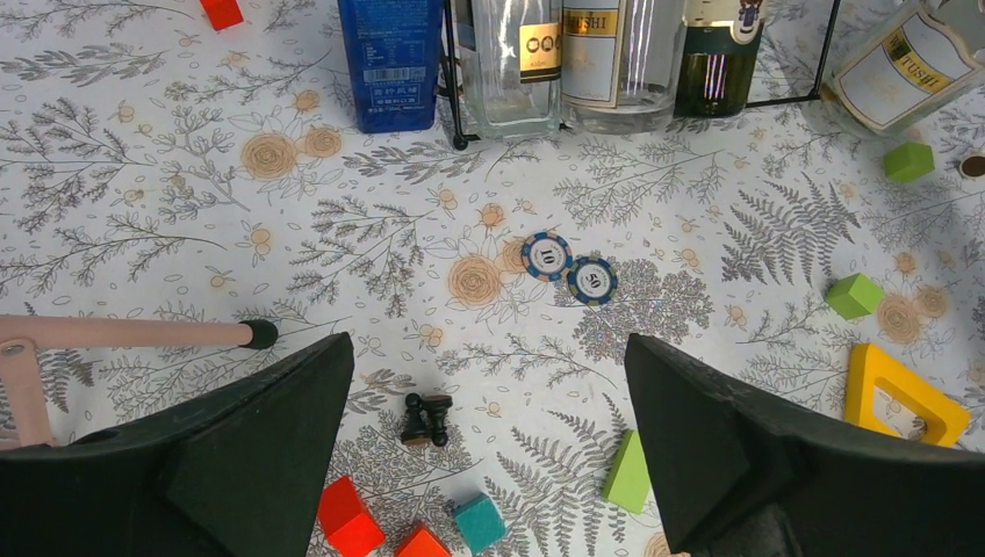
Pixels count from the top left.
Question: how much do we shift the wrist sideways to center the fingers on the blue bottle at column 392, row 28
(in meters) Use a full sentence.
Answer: The arm's lateral step to align the jaws with the blue bottle at column 392, row 28 is 0.059 m left.

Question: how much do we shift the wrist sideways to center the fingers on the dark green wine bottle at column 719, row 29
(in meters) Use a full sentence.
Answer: The arm's lateral step to align the jaws with the dark green wine bottle at column 719, row 29 is 0.165 m right.

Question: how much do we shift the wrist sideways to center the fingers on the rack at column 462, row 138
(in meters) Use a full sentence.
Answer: The arm's lateral step to align the jaws with the rack at column 462, row 138 is 0.023 m left.

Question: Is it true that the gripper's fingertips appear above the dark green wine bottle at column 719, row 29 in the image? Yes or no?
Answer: No.

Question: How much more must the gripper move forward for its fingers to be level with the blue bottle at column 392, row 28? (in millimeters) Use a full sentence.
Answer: The blue bottle at column 392, row 28 lies ahead of the gripper tips, along the gripper axis, by 222 mm.

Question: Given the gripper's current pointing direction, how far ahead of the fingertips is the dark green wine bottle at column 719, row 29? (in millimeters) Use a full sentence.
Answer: Only counting the approach direction, the dark green wine bottle at column 719, row 29 is forward of the fingertip plane by 292 mm.

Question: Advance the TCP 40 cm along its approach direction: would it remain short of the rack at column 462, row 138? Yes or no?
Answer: No.

